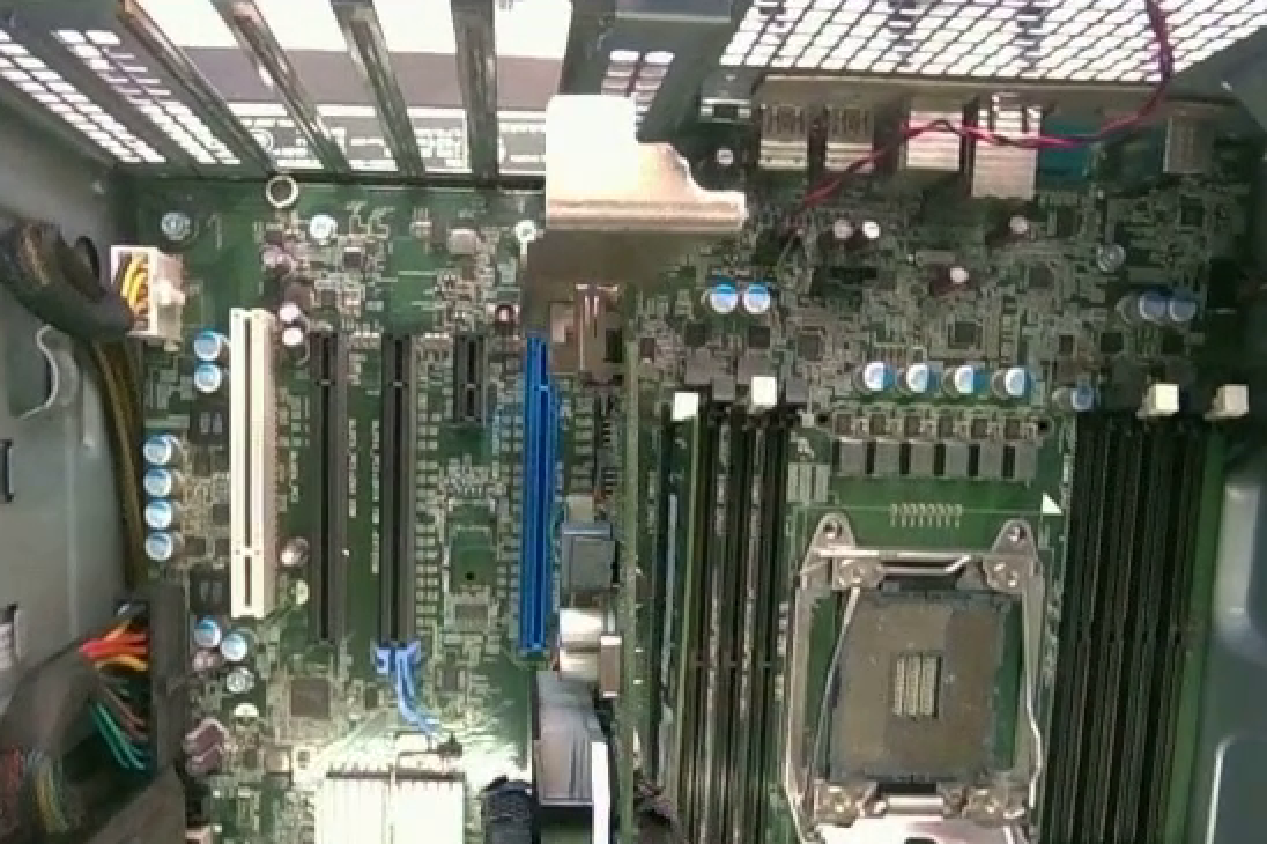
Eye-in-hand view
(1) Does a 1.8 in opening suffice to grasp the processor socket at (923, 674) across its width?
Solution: no
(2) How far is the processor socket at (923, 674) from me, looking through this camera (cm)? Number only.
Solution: 27.4
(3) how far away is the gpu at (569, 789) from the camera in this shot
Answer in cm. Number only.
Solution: 13.2
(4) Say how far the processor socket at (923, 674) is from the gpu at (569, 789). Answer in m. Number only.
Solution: 0.182
